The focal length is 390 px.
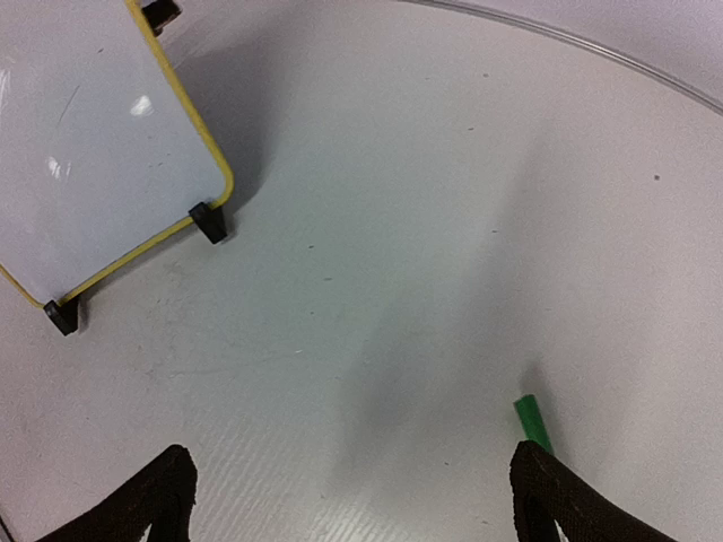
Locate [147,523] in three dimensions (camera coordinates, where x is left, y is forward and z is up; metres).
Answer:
(0.044, 0.063, -0.053)

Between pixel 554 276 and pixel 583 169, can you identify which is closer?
pixel 554 276

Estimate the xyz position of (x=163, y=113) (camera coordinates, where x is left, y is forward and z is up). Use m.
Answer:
(0.122, 0.217, 0.102)

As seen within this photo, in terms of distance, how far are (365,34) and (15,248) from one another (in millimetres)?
385

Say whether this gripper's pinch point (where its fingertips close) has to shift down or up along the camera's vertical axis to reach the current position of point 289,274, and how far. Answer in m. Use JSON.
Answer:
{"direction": "up", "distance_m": 0.049}

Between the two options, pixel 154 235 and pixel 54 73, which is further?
pixel 154 235

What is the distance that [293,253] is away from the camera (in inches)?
10.48

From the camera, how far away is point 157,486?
70mm

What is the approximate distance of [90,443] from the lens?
236 millimetres

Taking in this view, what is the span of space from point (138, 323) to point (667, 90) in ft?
1.718

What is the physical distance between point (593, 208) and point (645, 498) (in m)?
0.197

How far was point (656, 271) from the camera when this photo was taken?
21.0cm

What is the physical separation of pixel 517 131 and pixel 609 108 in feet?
0.328

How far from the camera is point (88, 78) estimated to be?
0.184 m

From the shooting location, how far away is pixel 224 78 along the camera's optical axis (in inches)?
14.62

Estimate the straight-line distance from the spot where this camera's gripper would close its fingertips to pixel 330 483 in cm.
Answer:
13.0

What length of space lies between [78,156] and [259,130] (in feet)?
0.525

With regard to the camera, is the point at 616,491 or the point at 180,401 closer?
the point at 616,491

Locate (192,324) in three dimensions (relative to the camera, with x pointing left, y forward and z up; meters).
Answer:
(0.114, 0.259, -0.037)

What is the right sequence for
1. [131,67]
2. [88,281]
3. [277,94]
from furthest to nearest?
[277,94] → [88,281] → [131,67]

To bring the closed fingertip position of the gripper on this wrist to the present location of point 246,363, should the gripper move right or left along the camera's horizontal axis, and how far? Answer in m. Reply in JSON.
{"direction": "left", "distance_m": 0.071}

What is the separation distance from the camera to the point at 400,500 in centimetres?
19.2

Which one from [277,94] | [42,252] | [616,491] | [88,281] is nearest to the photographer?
[616,491]

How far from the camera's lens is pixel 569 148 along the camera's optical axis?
25.9 centimetres

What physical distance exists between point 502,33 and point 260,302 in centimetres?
34.8

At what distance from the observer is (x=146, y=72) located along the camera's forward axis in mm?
198

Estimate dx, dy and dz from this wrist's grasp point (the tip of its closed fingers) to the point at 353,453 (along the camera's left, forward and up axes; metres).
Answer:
(0.002, 0.114, -0.053)
